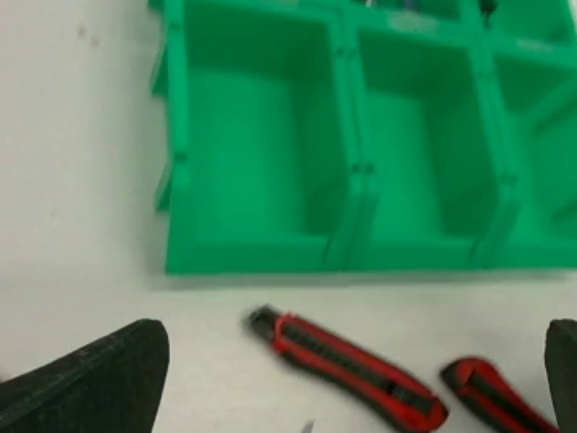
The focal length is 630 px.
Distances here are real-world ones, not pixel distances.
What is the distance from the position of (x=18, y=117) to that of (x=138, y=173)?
3.13 inches

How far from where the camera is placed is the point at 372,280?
47.1cm

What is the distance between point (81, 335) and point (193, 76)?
202 mm

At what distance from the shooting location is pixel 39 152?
1.407 ft

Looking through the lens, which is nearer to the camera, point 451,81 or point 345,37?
point 345,37

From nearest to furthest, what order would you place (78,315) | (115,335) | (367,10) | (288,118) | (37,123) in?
(115,335) < (78,315) < (37,123) < (367,10) < (288,118)

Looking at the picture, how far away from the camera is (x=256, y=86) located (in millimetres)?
498

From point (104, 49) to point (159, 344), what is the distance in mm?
367

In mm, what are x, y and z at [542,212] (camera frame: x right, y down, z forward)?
(231, -4, 551)

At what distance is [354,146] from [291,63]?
0.110 m

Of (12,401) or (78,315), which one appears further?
(78,315)

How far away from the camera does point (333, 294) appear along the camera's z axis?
1.497ft

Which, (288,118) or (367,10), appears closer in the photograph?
(367,10)

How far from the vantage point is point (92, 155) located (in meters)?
0.440

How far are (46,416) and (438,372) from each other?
0.397 m

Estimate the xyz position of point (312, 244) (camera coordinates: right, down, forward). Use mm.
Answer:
(17, 19, 415)

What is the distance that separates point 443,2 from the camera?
1.718 feet

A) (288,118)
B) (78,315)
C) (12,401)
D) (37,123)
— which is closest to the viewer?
(12,401)

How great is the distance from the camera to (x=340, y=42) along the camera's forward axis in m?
0.446

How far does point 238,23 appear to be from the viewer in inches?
17.52

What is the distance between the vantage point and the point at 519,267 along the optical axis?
489 mm

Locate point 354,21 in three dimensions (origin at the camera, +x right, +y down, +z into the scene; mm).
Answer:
(48, -138, 457)

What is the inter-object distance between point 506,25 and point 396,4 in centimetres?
13.2
